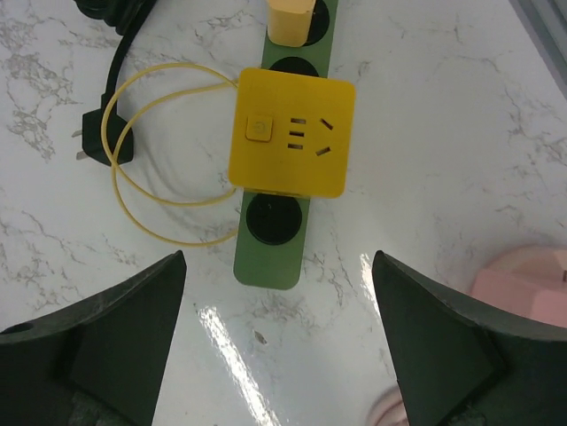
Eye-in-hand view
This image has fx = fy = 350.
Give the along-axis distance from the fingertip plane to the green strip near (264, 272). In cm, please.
Still 4.1 centimetres.
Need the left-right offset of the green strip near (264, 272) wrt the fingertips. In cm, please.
Maybe 1.0 centimetres to the left.
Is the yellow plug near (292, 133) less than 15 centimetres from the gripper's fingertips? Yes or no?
yes
